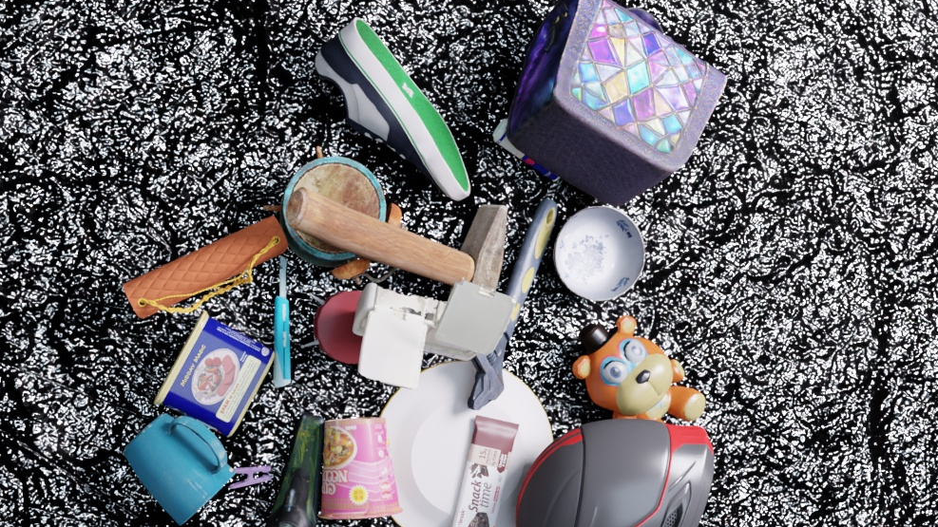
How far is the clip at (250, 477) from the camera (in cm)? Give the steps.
Opposite edges: (229, 485), (272, 476)
Actual size across the line of sight ≈ 5.1 cm
Apparent size = √((272 − 229)² + (485 − 476)²) = 44 px
Focal length ≈ 870 px
Distance from the camera = focal length × actual size / apparent size = 870 × 5.1 / 44 = 100.8 cm
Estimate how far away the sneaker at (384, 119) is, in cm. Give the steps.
Opposite edges: (331, 38), (459, 201)
Actual size across the line of sight ≈ 23.8 cm
Apparent size = √((459 − 331)² + (201 − 38)²) = 207 px
Distance from the camera = focal length × actual size / apparent size = 870 × 23.8 / 207 = 100.0 cm
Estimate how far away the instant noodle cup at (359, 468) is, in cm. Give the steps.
Opposite edges: (359, 417), (359, 519)
Actual size across the line of sight ≈ 11.6 cm
Apparent size = 519 − 417 = 102 px
Distance from the camera = focal length × actual size / apparent size = 870 × 11.6 / 102 = 98.9 cm
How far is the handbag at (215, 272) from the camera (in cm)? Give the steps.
Opposite edges: (129, 303), (283, 232)
Actual size across the line of sight ≈ 18.4 cm
Apparent size = √((283 − 129)² + (303 − 232)²) = 170 px
Distance from the camera = focal length × actual size / apparent size = 870 × 18.4 / 170 = 94.2 cm
